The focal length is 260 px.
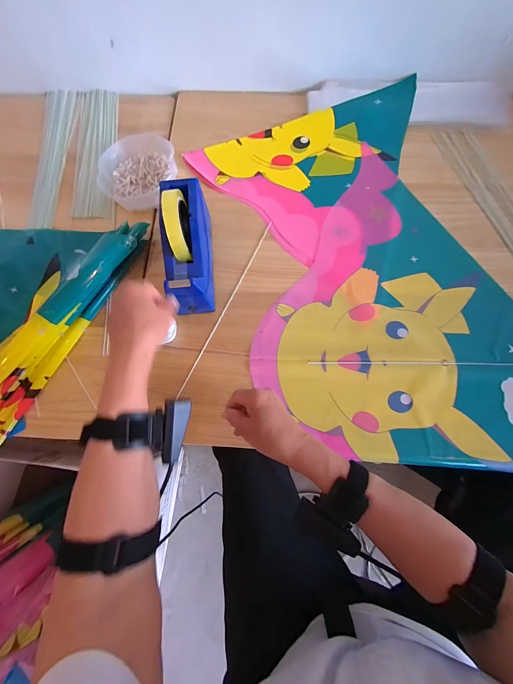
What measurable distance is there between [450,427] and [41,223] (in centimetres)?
83.8

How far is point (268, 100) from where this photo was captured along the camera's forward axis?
1.908 feet

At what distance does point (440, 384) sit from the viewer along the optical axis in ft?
1.34

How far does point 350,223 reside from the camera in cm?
49.3

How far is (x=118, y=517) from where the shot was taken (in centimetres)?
21.8

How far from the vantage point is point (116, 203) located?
0.52 meters

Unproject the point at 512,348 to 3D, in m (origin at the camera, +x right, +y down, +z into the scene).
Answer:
(0.424, 0.010, 0.422)

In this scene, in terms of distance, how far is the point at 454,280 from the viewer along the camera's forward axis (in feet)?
1.49

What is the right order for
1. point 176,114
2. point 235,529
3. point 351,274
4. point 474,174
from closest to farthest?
point 235,529 → point 351,274 → point 474,174 → point 176,114

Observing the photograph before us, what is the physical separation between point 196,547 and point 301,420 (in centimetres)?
75.2

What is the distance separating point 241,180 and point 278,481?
57.7 centimetres

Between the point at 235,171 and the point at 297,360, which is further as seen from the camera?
the point at 235,171

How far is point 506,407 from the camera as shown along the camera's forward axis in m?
0.40

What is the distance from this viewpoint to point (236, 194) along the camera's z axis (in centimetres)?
51.7

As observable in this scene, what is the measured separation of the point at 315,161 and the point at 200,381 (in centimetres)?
51.1

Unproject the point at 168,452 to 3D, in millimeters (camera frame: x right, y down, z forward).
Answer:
(-98, 122, 281)

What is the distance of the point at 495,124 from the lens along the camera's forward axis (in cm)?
53.0

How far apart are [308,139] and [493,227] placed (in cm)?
41.7

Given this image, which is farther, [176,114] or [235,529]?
[176,114]

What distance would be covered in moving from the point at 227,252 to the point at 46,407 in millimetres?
416

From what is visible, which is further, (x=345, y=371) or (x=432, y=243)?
(x=432, y=243)

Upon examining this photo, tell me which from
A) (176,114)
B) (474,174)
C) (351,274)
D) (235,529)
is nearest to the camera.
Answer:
(235,529)

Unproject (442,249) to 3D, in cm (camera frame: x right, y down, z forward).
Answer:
(34.0, -17.0, 46.7)
